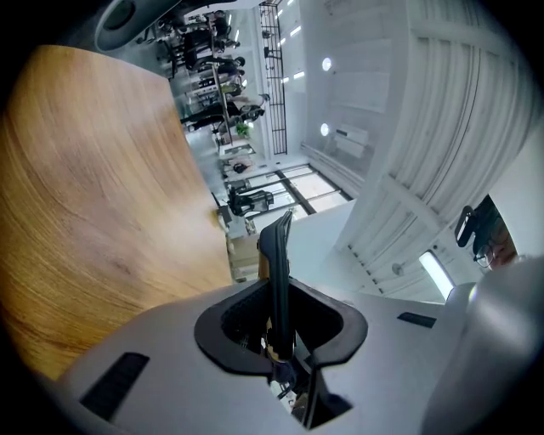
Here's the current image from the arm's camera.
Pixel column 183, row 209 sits 0.4 meters from the camera.
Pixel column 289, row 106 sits 4.9 meters from the camera.
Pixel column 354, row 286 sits 2.3 meters from the camera.
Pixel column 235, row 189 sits 2.4 meters from the camera.
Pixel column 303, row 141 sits 6.4 meters from the camera.
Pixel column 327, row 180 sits 5.3 meters from the camera.
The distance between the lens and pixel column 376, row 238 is 2.0 meters.
